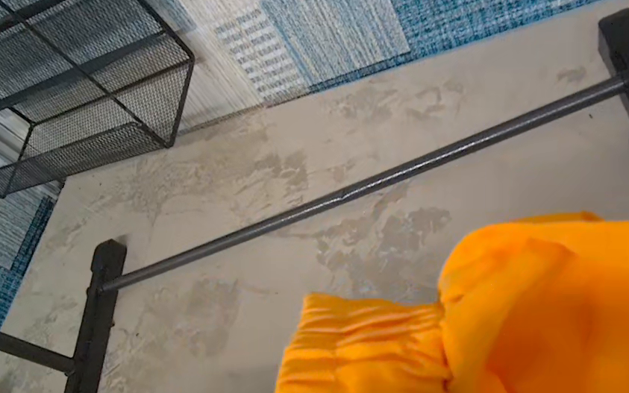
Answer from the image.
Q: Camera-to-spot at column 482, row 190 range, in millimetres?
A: 415 mm.
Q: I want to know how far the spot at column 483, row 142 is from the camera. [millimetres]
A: 432 mm.
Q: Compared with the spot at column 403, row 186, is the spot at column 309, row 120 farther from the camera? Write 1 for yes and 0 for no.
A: 1
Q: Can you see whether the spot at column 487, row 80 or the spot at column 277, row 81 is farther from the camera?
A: The spot at column 277, row 81.
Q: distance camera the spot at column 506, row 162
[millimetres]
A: 417 mm.
